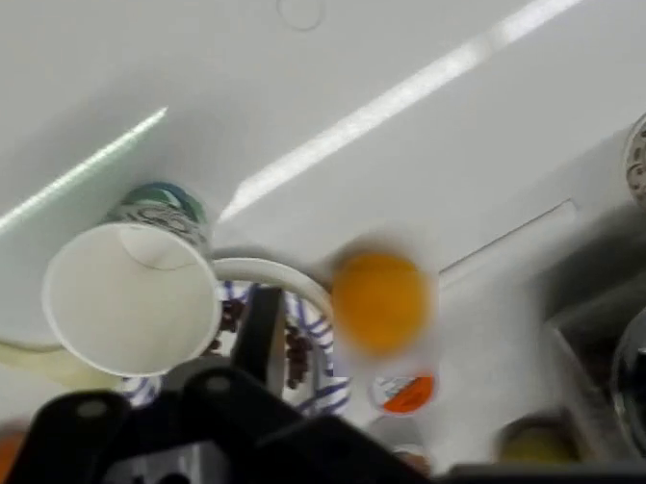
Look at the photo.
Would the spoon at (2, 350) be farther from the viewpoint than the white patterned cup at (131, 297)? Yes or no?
Yes
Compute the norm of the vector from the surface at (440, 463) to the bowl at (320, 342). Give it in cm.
approx 16.1 cm
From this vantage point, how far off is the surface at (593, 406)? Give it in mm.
The depth is 449 mm.
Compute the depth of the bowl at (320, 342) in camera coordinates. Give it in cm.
Close to 50.5 cm.
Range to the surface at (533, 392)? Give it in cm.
Estimated at 54.8 cm.
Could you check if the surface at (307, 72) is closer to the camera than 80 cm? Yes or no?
Yes
